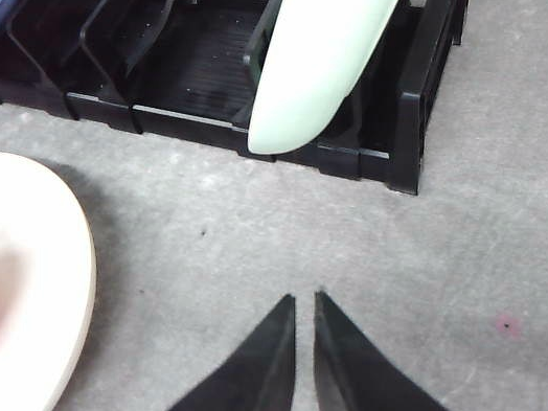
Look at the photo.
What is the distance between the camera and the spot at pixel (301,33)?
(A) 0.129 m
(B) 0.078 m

A

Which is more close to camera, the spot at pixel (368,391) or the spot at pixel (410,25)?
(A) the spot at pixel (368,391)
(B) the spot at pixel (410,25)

A

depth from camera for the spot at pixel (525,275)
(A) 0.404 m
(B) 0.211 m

B

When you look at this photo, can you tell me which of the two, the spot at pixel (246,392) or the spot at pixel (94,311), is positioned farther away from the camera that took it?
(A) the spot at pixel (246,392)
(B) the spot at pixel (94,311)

B

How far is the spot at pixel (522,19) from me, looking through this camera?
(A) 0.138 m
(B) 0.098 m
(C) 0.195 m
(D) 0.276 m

D

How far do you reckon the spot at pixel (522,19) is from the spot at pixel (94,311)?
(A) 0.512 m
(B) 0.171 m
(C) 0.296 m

C

